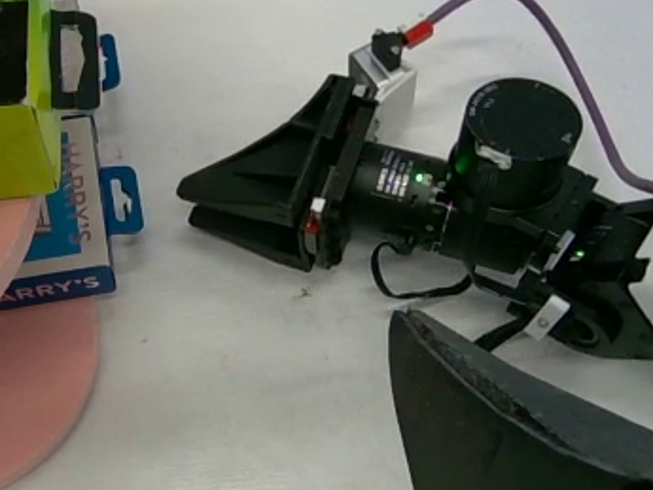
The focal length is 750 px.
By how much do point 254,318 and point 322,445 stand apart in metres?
0.089

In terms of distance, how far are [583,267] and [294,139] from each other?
0.571ft

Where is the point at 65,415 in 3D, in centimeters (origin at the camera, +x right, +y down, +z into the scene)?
(-14.6, 9.6, 40.2)

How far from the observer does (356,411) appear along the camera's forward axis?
453 mm

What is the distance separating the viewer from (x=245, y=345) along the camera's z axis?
464 mm

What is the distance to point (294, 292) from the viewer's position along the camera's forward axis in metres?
0.487

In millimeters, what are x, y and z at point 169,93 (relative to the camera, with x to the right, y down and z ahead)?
(-120, -116, 559)

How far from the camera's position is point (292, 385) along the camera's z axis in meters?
0.456

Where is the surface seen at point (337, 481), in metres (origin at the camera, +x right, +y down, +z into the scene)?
(0.006, 0.135, 0.430)

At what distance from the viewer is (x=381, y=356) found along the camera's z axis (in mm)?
474

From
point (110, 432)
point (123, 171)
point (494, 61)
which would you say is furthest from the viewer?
point (494, 61)

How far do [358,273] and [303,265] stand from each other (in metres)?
0.043

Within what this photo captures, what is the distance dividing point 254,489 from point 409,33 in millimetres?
298

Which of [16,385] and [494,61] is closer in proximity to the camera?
[16,385]

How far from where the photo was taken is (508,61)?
2.021 ft

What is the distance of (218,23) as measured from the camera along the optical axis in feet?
1.977

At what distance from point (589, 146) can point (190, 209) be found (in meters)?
0.298

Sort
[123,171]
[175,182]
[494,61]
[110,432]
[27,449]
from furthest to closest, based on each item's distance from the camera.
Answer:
[494,61]
[175,182]
[123,171]
[110,432]
[27,449]

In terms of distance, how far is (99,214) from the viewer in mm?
425

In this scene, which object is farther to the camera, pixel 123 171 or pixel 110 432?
pixel 123 171

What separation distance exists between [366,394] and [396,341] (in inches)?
12.46

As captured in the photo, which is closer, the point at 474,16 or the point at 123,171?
the point at 123,171

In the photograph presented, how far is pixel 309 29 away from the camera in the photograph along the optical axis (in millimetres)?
610
